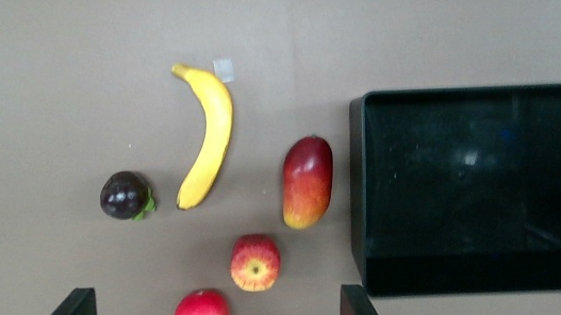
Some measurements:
1. If y increases upward from the bottom of the image, is the y of the apple minus the y of the banana positive or negative?
Negative.
2. Could the gripper sweep through the whole right half of the photo and hit the part of the tray at pixel [457, 276]?
Yes.
